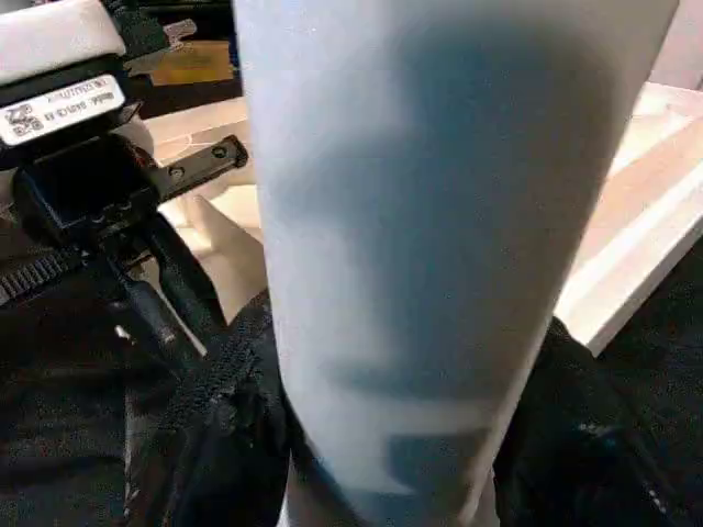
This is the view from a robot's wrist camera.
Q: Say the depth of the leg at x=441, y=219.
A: 1.9 inches.
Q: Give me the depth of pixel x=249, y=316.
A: 3.2 inches.
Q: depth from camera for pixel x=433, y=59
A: 1.6 inches.
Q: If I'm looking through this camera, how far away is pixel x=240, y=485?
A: 2.5 inches.
